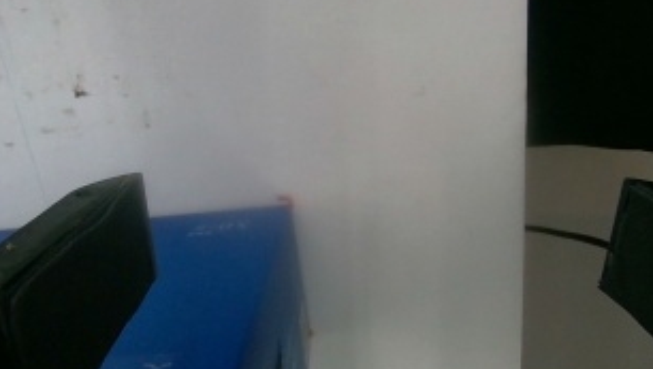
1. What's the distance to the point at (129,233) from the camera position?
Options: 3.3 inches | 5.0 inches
3.3 inches
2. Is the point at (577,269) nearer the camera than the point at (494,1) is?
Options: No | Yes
No
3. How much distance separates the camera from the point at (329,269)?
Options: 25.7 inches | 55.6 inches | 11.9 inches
11.9 inches
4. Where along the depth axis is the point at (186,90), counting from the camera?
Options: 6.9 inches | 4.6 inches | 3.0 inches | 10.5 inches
10.5 inches
